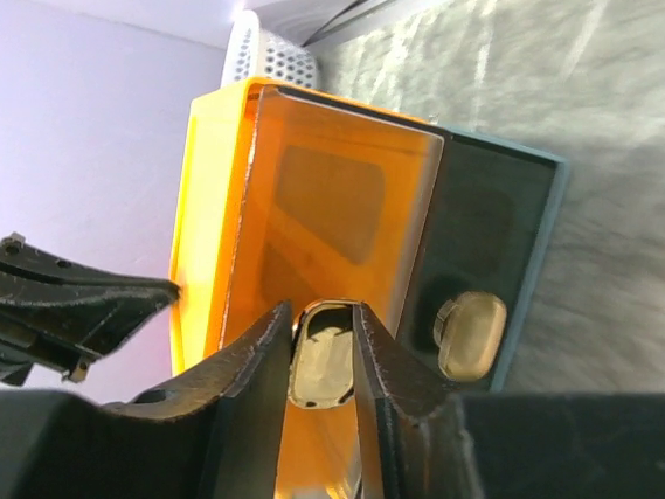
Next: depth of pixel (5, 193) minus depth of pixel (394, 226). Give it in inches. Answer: 22 inches
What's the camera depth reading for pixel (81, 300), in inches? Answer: 12 inches
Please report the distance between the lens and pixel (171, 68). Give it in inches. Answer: 30 inches
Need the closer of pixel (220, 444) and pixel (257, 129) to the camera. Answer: pixel (220, 444)
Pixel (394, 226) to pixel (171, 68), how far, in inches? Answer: 28 inches
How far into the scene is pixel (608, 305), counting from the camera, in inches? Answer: 7 inches
